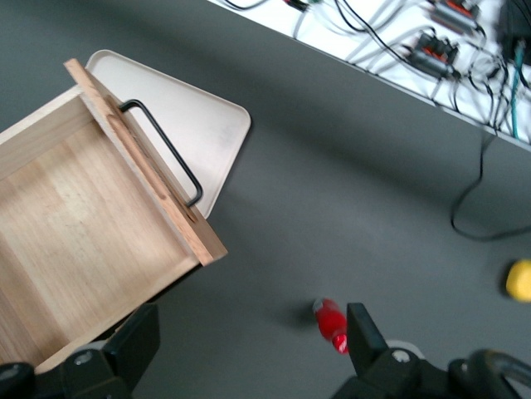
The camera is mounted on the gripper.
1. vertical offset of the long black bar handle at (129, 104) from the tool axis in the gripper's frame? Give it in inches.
up by 5.7 in
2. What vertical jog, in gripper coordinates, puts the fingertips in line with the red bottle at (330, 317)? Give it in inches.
down by 7.7 in
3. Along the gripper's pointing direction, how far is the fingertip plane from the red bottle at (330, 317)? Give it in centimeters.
36.6 cm
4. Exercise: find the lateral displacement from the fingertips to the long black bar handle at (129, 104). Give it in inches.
left by 7.0 in
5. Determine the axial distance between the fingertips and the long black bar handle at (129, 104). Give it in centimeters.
28.8 cm
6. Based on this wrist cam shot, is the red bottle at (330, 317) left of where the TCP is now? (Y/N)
N
